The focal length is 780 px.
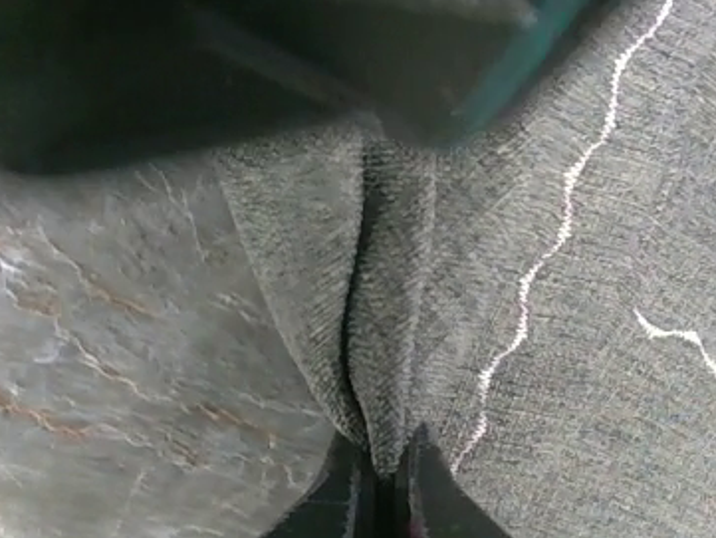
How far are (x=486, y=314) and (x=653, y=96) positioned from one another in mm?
60

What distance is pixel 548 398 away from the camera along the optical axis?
17.1cm

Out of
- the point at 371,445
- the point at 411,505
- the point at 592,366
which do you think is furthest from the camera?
the point at 592,366

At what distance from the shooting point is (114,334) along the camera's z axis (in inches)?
5.48

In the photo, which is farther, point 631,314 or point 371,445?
point 631,314

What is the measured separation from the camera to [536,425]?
171mm

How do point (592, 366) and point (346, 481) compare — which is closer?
point (346, 481)

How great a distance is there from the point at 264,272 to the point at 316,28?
8.3 cm

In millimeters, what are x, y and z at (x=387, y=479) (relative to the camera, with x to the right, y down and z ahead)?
(4, 31, 111)

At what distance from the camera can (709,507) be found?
19.1 centimetres

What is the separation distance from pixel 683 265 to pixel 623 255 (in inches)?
0.69

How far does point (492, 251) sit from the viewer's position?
16.0cm

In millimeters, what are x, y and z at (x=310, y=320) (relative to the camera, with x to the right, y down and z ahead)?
(-9, 10, 151)

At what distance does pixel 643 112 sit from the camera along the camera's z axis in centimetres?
16.7

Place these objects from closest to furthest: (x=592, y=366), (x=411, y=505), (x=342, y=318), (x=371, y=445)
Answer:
(x=411, y=505), (x=371, y=445), (x=342, y=318), (x=592, y=366)

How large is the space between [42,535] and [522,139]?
119 mm

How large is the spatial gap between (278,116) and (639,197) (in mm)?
118

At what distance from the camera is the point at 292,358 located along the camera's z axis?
0.15 m

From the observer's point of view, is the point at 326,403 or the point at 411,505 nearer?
the point at 411,505

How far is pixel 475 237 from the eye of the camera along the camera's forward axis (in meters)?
0.16

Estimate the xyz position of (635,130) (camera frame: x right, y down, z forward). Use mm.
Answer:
(60, -30, 168)

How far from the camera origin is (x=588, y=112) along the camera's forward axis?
0.16m

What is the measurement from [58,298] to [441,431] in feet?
0.26
